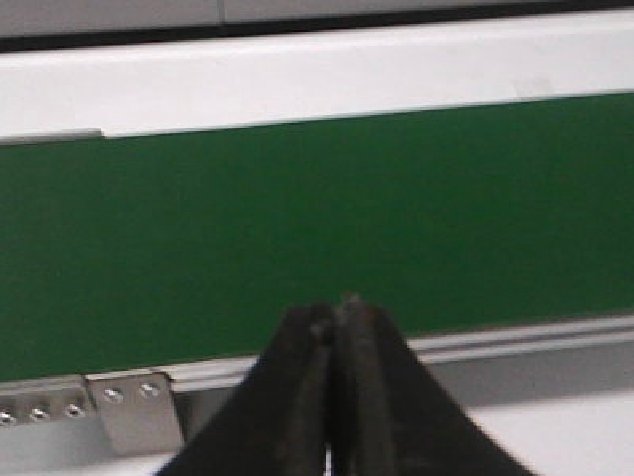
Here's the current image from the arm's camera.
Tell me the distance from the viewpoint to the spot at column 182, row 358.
351 mm
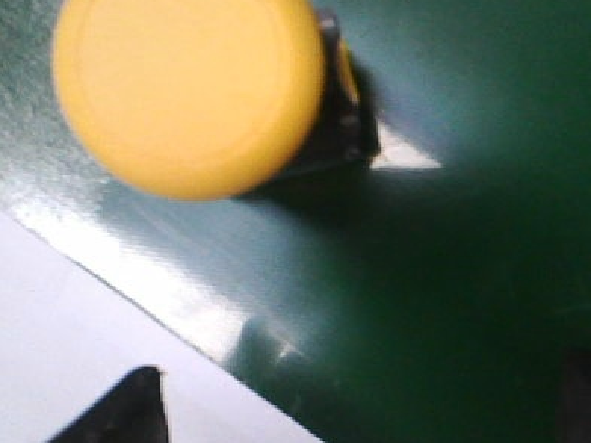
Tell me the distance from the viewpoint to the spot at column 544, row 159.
170 mm
